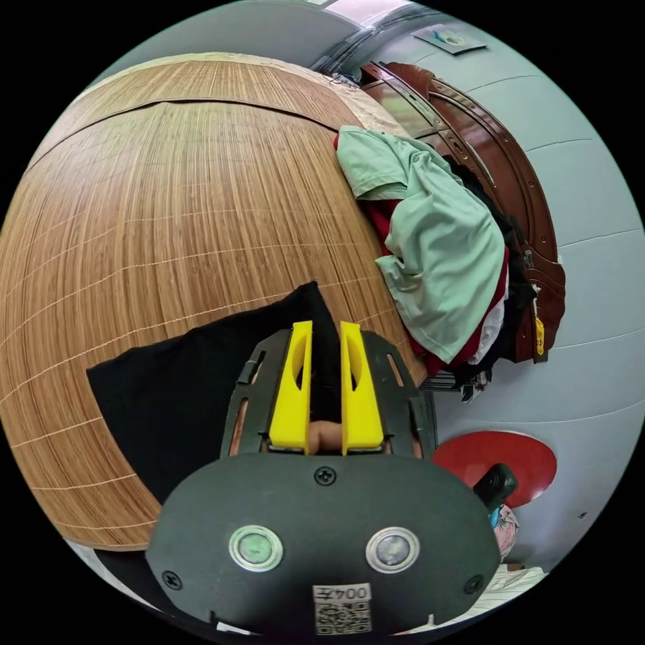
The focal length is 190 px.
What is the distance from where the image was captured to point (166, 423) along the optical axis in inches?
4.96

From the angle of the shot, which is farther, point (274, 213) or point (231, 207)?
point (274, 213)

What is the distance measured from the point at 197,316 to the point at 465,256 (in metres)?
0.394

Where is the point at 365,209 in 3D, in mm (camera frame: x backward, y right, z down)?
(-336, 84, -240)

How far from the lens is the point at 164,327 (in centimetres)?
14.0

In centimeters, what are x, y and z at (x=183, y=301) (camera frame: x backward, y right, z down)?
(-15.3, -13.6, -2.6)

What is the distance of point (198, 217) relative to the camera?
0.544 ft

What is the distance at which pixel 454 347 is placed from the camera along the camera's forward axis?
1.048 ft

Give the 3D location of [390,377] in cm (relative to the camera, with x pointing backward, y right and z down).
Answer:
(-8.3, 3.0, 2.3)

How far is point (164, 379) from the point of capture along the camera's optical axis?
5.22 inches

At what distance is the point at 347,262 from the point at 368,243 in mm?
81

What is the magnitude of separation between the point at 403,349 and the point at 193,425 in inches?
13.11

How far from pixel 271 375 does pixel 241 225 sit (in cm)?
19.9

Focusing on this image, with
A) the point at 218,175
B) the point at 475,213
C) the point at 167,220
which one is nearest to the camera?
the point at 167,220

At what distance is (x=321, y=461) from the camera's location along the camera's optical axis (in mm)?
49

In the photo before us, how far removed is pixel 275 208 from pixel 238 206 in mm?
51

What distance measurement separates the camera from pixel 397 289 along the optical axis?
1.050 feet

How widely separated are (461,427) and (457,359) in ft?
3.890

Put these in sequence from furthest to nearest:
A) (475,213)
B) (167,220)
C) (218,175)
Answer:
(475,213), (218,175), (167,220)

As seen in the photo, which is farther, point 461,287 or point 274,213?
point 461,287

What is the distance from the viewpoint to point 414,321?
0.314 m

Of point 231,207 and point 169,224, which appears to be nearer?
point 169,224

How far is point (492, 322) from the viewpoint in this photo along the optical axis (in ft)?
1.207
